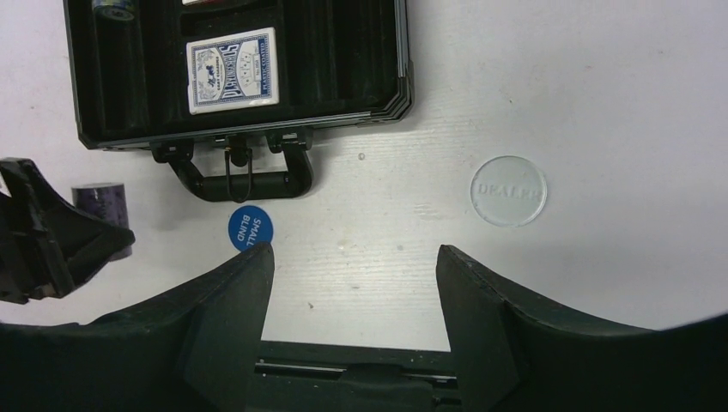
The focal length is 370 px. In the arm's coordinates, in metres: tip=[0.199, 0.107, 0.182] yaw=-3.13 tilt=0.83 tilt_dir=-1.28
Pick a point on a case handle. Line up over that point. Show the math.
Case handle: at (244, 180)
Where the gripper would land: (417, 208)
Offset right in the picture: about -0.155 m
Offset up in the picture: about 0.024 m
Picture right, in the arm's axes = (cos(yaw), sin(yaw)) = (cos(-3.13), sin(-3.13)) = (-1.000, -0.012)
Picture up, in the arm's axes = (-sin(yaw), cos(yaw)) = (0.012, -1.000)
Move = offset right * picture right + offset up * picture up = -0.155 * (-1.000, -0.012) + 0.024 * (0.012, -1.000) = (0.155, -0.022) m
Target = tip + move = (0.199, 0.107) + (0.155, -0.022) = (0.354, 0.085) m
Distance to move = sqrt(0.155^2 + (-0.022)^2) = 0.157 m
Lined up before the move (within 0.02 m)? 0.157 >= 0.02, so no
